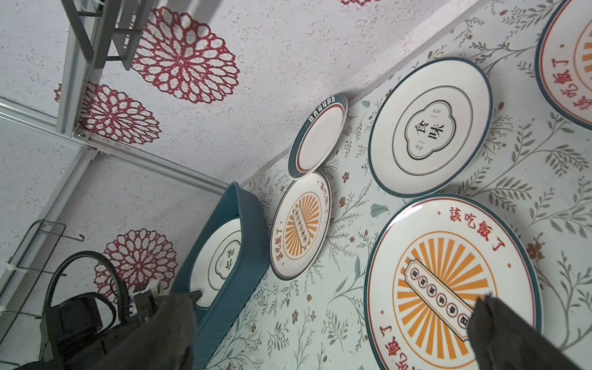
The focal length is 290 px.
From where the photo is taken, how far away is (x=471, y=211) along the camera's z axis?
26.6 centimetres

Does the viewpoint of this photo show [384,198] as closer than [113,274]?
Yes

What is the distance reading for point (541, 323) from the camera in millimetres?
197

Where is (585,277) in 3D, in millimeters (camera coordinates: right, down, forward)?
(211, 64, 193)

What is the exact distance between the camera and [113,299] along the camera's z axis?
0.768 metres

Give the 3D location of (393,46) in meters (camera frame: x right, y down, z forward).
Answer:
(0.170, -0.224, 0.466)

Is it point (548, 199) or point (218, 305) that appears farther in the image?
point (218, 305)

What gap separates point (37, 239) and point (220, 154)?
38.8 cm

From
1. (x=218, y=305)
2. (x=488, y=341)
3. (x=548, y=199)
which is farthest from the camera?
(x=218, y=305)

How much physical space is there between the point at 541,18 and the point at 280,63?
0.402 meters

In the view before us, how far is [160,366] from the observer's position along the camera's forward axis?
9.2 centimetres

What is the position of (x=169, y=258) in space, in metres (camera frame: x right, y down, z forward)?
(-0.321, 0.173, 0.851)

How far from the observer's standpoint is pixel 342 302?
400mm

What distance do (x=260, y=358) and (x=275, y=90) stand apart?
1.466 ft

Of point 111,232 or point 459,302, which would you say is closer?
point 459,302

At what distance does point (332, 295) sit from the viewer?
420 mm

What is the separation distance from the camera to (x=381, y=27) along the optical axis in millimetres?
441

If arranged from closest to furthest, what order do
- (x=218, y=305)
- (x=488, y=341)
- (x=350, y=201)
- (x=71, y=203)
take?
(x=488, y=341)
(x=350, y=201)
(x=218, y=305)
(x=71, y=203)

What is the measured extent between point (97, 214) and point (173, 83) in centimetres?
37.8

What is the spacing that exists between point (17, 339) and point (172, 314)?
0.761 meters

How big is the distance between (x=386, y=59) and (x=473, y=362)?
42.4cm

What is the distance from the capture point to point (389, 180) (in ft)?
1.222

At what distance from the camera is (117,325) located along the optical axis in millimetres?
579
